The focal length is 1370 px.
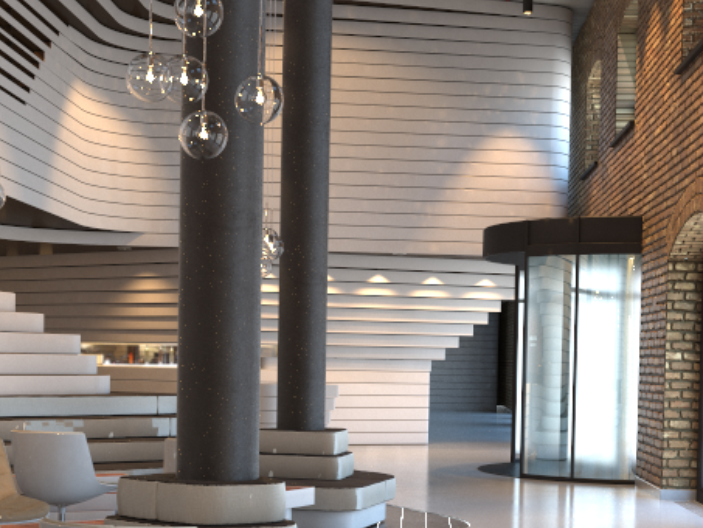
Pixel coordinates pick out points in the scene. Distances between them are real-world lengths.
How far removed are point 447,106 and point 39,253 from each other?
20.4 ft

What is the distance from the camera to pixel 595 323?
47.2ft

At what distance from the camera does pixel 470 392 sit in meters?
35.5

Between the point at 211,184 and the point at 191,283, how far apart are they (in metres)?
0.44

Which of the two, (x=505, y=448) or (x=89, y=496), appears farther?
(x=505, y=448)

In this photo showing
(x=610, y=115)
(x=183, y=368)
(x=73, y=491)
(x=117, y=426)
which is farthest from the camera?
(x=610, y=115)

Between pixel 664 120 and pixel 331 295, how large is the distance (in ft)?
23.5

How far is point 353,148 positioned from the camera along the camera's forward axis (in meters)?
18.7

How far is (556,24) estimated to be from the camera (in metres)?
19.3

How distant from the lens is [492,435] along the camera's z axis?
23.2 metres

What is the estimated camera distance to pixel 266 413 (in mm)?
18292

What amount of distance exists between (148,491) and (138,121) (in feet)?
42.0

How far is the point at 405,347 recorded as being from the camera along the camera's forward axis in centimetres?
2077

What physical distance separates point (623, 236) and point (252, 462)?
9024mm

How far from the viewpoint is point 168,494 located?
5.82m

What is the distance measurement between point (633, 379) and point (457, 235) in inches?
202

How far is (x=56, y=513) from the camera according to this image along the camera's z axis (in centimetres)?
961

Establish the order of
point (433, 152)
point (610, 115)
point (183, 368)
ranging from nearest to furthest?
1. point (183, 368)
2. point (610, 115)
3. point (433, 152)

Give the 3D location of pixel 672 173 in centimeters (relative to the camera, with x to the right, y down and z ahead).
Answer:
(291, -80, 1275)

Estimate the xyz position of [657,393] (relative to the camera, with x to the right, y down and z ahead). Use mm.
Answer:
(2915, 1245, 13139)

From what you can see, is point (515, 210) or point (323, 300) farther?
point (515, 210)

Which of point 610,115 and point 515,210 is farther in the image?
point 515,210

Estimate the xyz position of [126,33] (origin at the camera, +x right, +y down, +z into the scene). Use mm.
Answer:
(-2914, -2952, 17997)
